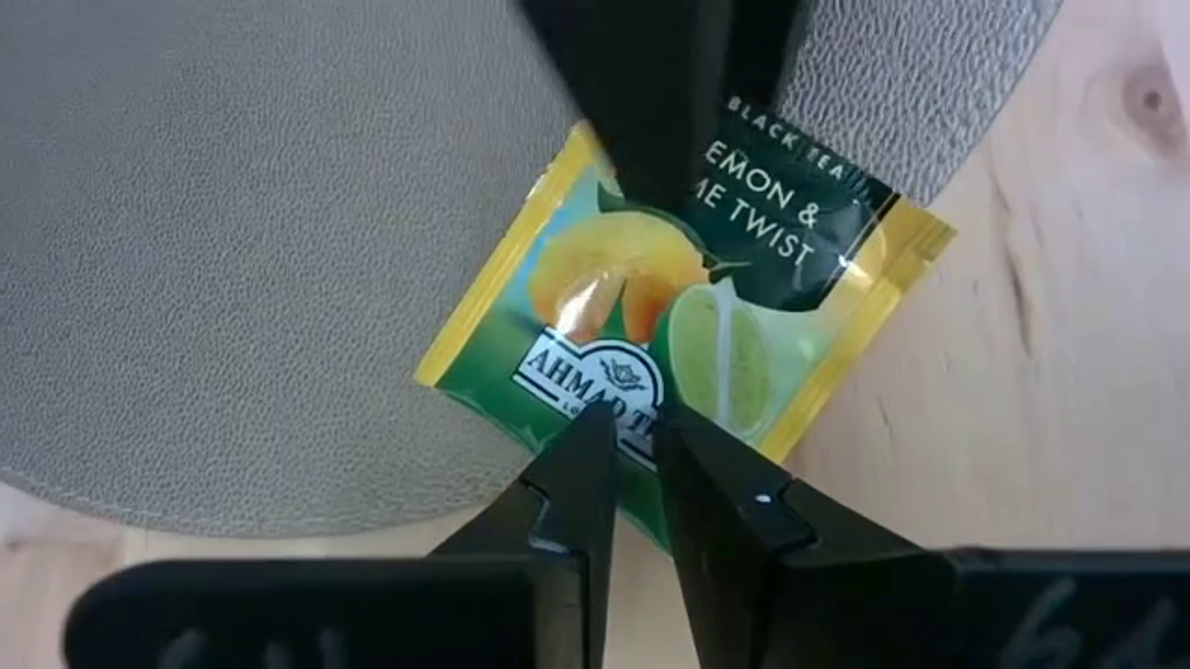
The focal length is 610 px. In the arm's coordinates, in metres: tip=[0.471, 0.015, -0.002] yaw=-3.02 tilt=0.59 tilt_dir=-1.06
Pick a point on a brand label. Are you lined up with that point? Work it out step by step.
Brand label: at (595, 380)
Going straight down, the gripper lands at: (650, 435)
Gap right in the picture ≈ -0.008 m
Gap up in the picture ≈ 0.009 m
Picture right, in the arm's axes = (cos(yaw), sin(yaw)) = (cos(-3.02), sin(-3.02)) = (-0.993, -0.121)
Picture up, in the arm's axes = (-sin(yaw), cos(yaw)) = (0.121, -0.993)
Move = gap right · picture right + gap up · picture up = -0.008 · (-0.993, -0.121) + 0.009 · (0.121, -0.993) = (0.009, -0.008) m
Goal = tip + move = (0.471, 0.015) + (0.009, -0.008) = (0.480, 0.007) m
Length of the move = √(0.009² + (-0.008)²) = 0.012 m
Lined up (within 0.02 m)? 0.012 < 0.02, so yes
